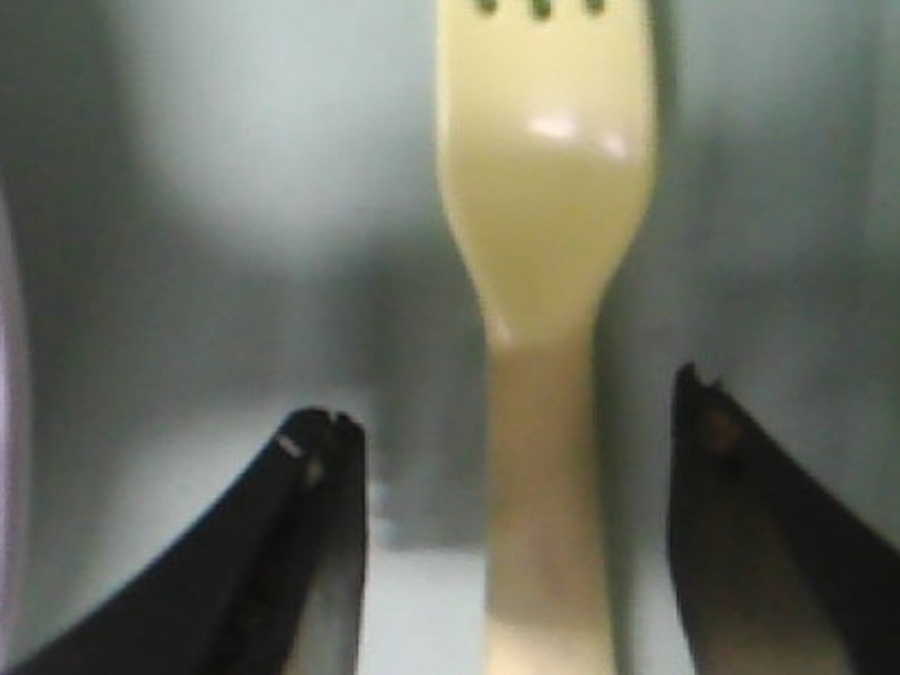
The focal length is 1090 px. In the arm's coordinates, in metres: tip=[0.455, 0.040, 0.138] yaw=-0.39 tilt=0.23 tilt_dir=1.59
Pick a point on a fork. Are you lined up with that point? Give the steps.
Fork: pixel (545, 133)
Spot straight below the gripper: (527, 436)
Error right in the image ≈ 0.003 m
Error up in the image ≈ 0.036 m
Image right, in the arm's axes = (cos(yaw), sin(yaw)) = (cos(-0.39), sin(-0.39)) = (0.925, -0.380)
Image up, in the arm's axes = (-sin(yaw), cos(yaw)) = (0.380, 0.925)
Move = error right × image right + error up × image up = 0.003 × (0.925, -0.380) + 0.036 × (0.380, 0.925) = (0.016, 0.032) m
Goal = tip + move = (0.455, 0.040) + (0.016, 0.032) = (0.471, 0.072) m
Length of the move = √(0.016² + 0.032²) = 0.036 m
Lined up (within 0.02 m)? 0.036 ≥ 0.02, so no
